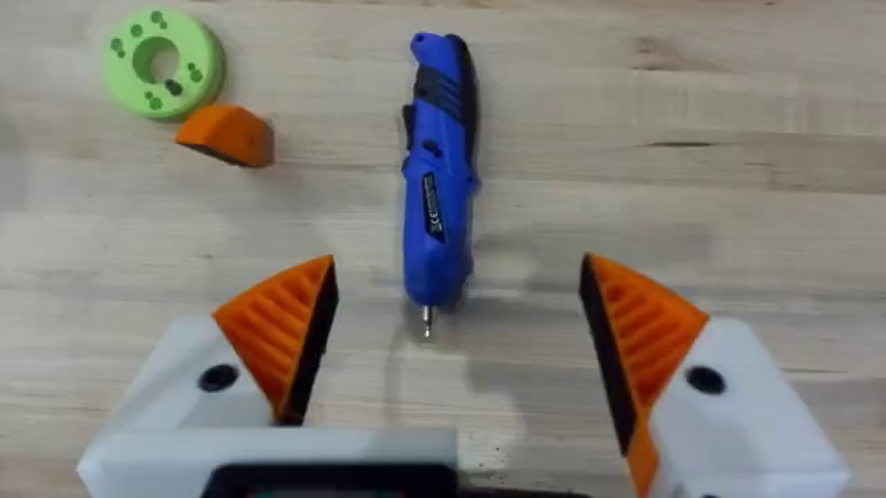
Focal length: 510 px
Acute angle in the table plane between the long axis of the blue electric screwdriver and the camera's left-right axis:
90°
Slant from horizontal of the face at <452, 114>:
13°
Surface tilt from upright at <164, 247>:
90°
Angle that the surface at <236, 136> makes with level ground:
85°
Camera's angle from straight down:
3°
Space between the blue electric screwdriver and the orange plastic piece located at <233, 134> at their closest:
109 mm
